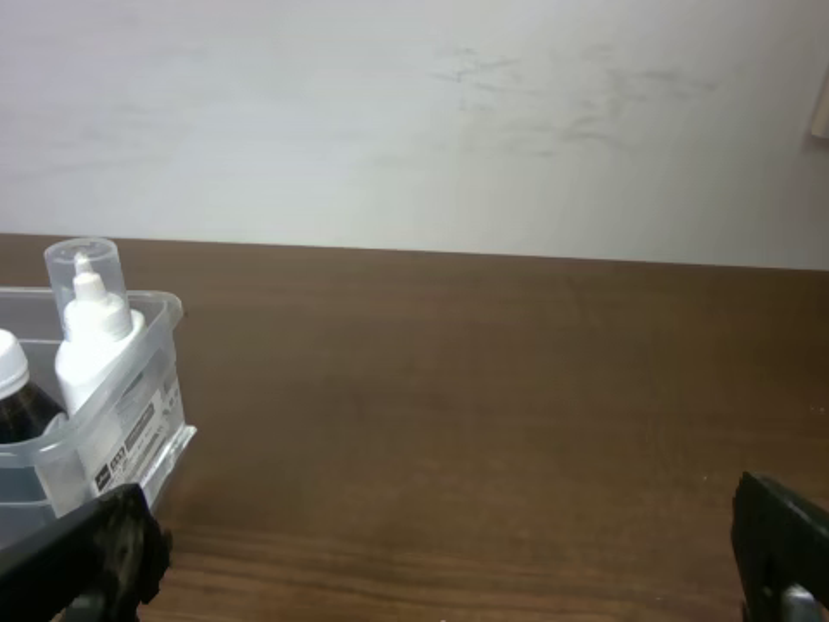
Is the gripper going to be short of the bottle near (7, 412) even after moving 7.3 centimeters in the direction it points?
yes
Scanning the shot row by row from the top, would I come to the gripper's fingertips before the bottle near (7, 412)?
no
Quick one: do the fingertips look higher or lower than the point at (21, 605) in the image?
higher
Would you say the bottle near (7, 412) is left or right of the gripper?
left
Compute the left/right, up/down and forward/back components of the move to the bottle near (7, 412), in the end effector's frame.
18.6 centimeters to the left, 7.5 centimeters down, 13.5 centimeters forward
